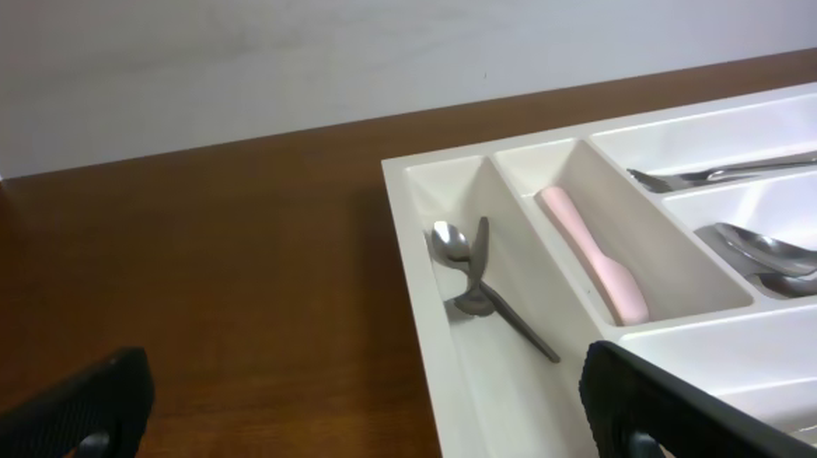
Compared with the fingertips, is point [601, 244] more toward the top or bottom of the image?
Point [601, 244] is closer to the top edge than the fingertips.
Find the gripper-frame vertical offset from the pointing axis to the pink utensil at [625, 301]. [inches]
The gripper should go 4 in down.
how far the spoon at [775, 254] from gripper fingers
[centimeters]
Looks like 32 cm.
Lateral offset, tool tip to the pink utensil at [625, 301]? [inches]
Approximately 6 in right.
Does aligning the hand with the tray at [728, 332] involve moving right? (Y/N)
Y.
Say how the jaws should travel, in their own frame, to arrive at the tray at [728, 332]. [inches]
Move the gripper 7 in right, 3 in down and 4 in forward.
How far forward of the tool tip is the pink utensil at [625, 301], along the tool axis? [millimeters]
Roughly 164 mm ahead of the tips.
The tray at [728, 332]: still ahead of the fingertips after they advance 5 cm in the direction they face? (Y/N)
Y.
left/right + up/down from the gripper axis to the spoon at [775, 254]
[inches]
Shift 10 in right and 3 in down.
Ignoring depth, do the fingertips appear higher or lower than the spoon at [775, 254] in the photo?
The fingertips are lower in the photo.
